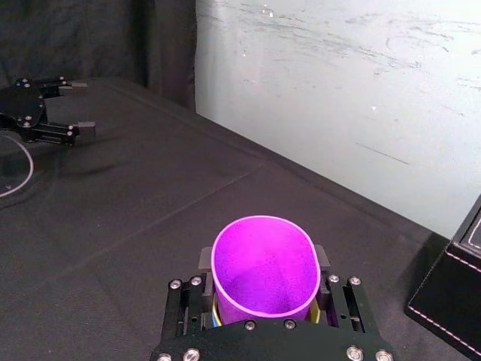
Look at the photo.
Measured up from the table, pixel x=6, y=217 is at 0.0 cm.
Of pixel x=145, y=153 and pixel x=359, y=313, pixel x=145, y=153 is lower.
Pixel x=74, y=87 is 11.4 cm above the table.
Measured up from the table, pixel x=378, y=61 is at 13.3 cm.
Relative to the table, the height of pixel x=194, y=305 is 12.7 cm.
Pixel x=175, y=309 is 12.7 cm above the table.
